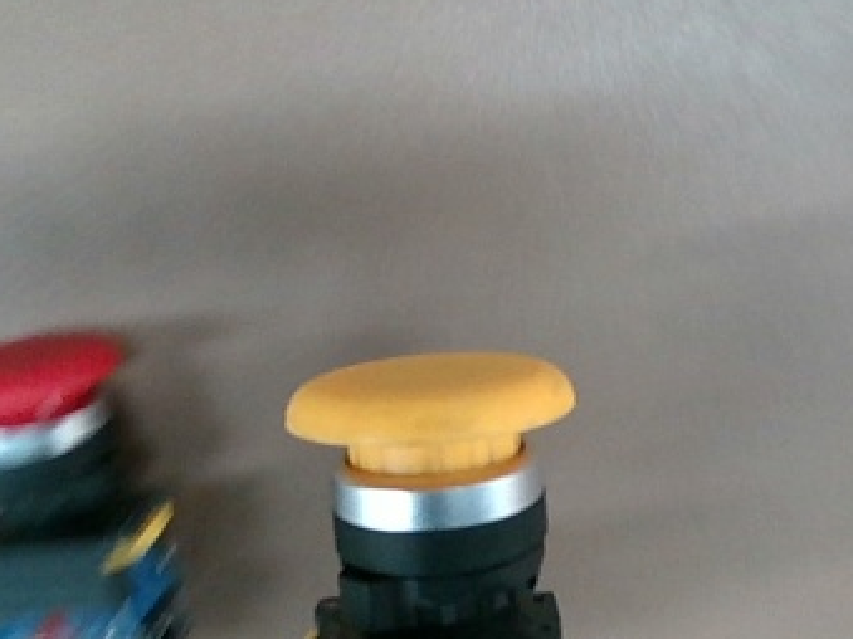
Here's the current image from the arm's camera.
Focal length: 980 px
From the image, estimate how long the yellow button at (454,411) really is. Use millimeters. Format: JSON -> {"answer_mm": 39}
